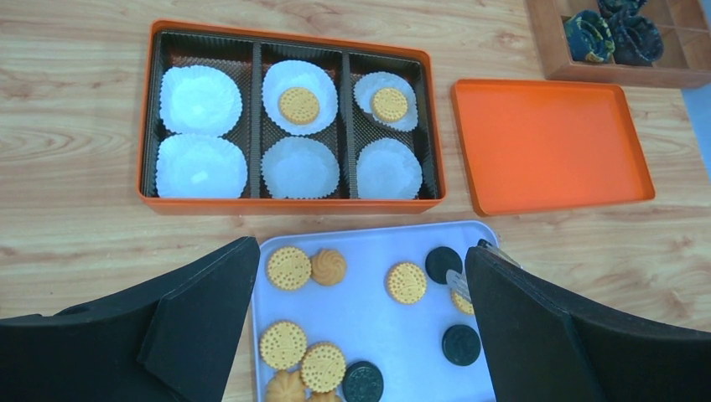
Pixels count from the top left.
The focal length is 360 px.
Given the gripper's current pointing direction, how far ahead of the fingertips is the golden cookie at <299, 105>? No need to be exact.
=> The golden cookie at <299, 105>: 29 cm.
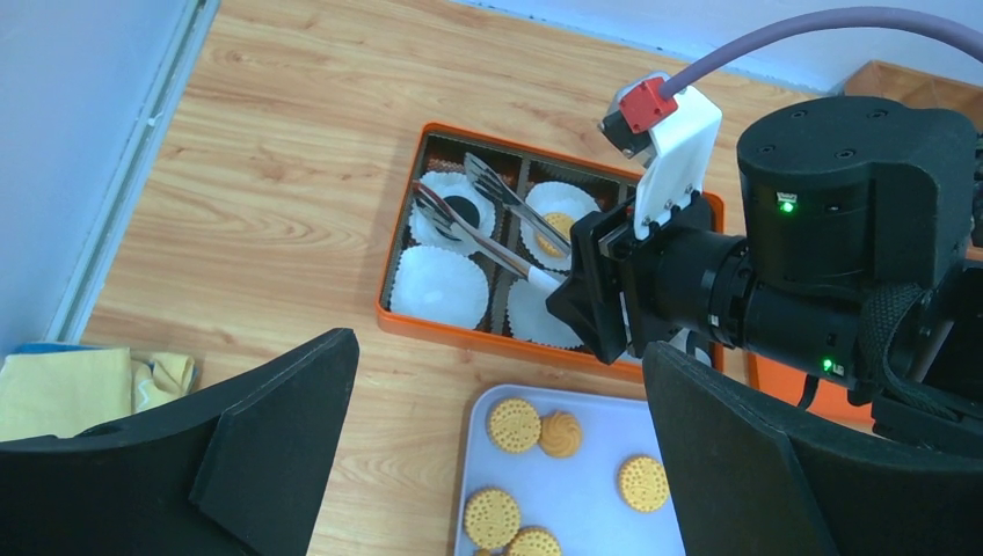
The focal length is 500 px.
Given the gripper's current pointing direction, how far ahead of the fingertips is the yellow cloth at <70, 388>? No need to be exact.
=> The yellow cloth at <70, 388>: 9 cm.
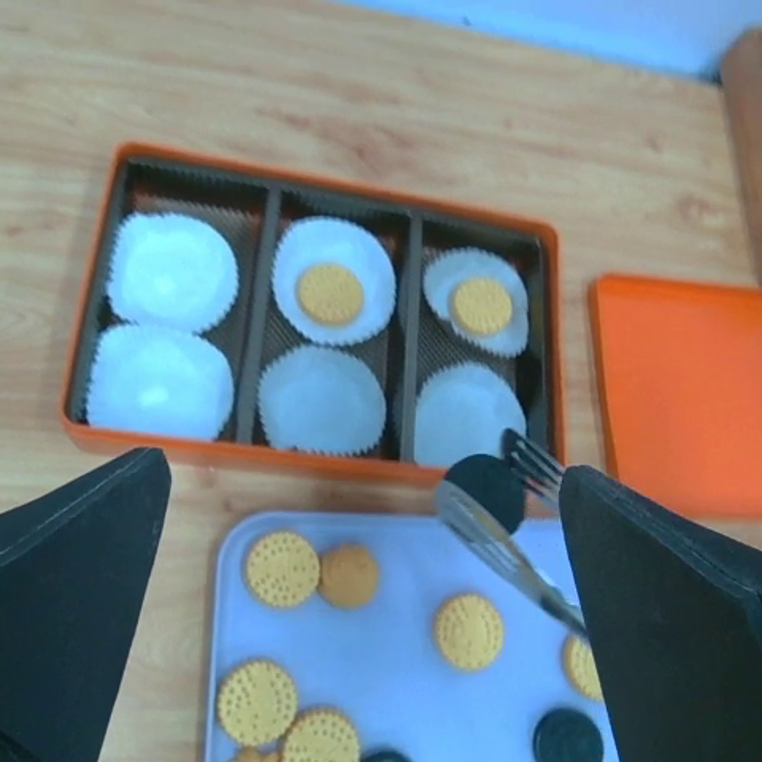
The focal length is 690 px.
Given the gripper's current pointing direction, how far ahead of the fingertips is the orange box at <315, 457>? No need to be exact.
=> The orange box at <315, 457>: 15 cm.
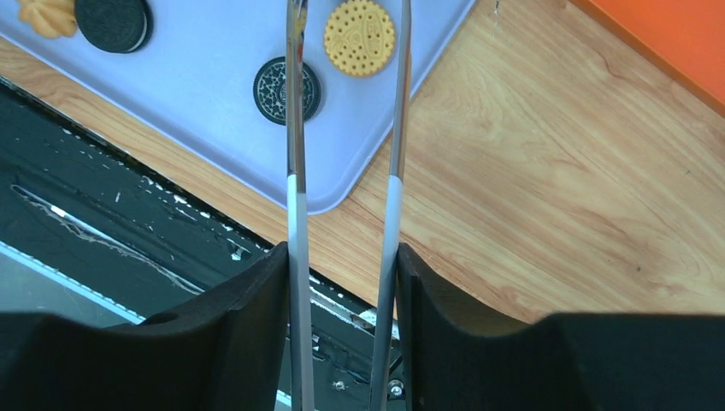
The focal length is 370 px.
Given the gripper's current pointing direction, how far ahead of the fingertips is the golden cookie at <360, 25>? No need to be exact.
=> The golden cookie at <360, 25>: 16 cm.
